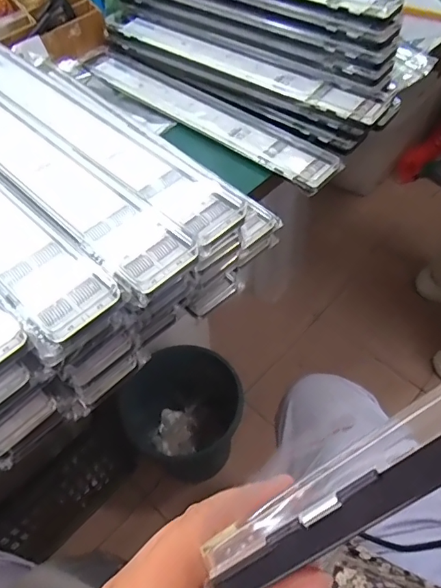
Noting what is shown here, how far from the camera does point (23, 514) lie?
2.803 ft

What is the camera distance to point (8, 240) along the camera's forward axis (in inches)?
14.11

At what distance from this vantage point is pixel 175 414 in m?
1.05

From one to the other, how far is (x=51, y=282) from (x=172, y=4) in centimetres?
54.5

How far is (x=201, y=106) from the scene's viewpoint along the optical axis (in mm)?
673

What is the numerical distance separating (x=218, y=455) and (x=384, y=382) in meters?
0.44

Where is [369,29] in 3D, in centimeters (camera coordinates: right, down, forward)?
(17.0, -30.0, 54.1)

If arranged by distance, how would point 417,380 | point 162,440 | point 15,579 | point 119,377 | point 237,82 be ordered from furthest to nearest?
1. point 417,380
2. point 162,440
3. point 237,82
4. point 15,579
5. point 119,377

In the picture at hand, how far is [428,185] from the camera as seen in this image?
1.44 meters

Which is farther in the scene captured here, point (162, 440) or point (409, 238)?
point (409, 238)

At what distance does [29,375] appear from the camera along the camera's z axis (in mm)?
312

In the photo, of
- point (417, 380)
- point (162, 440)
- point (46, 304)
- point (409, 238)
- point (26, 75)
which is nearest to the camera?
point (46, 304)

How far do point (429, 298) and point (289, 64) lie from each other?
80.8cm

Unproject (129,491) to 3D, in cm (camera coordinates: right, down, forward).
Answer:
(-19.4, 42.3, 101.4)

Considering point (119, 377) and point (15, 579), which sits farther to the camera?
point (15, 579)

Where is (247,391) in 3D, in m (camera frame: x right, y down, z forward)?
(0.063, 0.229, 1.113)

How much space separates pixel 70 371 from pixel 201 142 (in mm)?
412

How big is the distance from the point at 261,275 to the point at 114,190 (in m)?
0.80

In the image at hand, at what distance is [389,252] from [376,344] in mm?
291

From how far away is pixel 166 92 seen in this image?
701 millimetres

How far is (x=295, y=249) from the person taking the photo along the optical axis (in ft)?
3.90

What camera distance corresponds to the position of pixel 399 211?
53.34 inches

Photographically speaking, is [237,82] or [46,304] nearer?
[46,304]
